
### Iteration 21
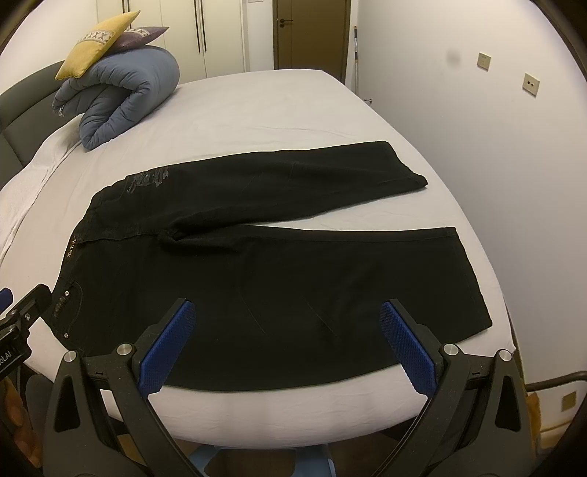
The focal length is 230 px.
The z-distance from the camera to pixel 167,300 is 29 cm.

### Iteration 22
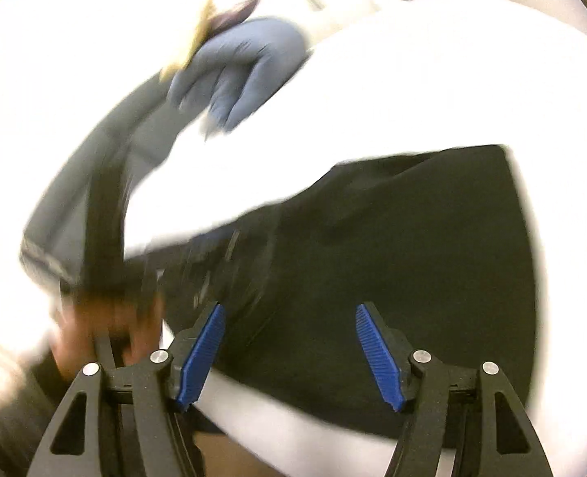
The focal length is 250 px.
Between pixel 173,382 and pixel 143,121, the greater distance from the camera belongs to pixel 143,121.
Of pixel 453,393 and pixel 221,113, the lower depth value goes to pixel 453,393.

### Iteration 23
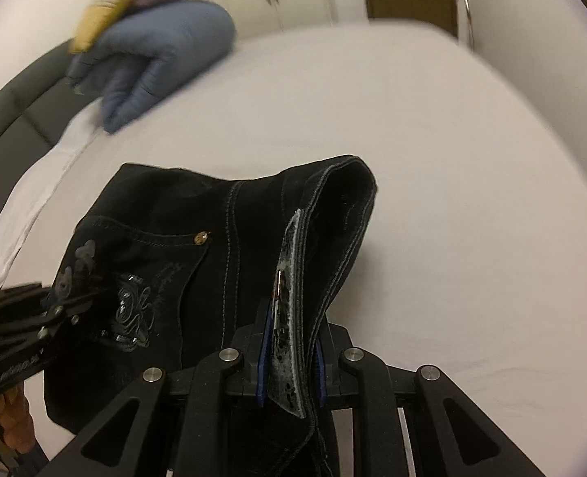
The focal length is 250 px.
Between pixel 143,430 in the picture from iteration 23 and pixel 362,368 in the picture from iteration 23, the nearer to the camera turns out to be pixel 143,430 in the picture from iteration 23.
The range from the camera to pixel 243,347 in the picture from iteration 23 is 8 cm.
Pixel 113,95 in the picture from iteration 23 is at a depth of 70 cm.
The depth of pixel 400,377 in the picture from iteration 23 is 7 cm.
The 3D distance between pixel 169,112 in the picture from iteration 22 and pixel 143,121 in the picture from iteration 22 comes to 25 cm.
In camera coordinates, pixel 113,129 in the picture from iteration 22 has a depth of 153 cm.
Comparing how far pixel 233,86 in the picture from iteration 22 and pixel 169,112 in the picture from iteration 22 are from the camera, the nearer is pixel 233,86 in the picture from iteration 22.
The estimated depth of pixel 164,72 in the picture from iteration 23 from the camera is 67 cm.
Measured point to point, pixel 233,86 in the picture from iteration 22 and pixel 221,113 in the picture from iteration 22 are 14 cm apart.
